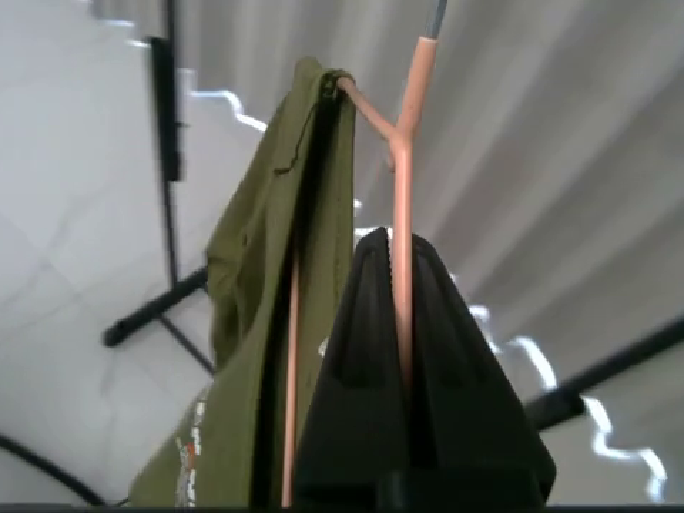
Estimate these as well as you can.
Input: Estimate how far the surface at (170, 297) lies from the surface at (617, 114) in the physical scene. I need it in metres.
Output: 1.11
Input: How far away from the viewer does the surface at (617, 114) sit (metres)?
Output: 0.88
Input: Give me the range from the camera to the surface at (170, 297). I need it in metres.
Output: 1.22
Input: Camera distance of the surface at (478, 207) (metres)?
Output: 1.22
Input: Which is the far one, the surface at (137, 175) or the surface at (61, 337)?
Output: surface at (137, 175)
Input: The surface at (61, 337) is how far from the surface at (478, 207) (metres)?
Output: 1.09
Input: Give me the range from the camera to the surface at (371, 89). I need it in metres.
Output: 1.25
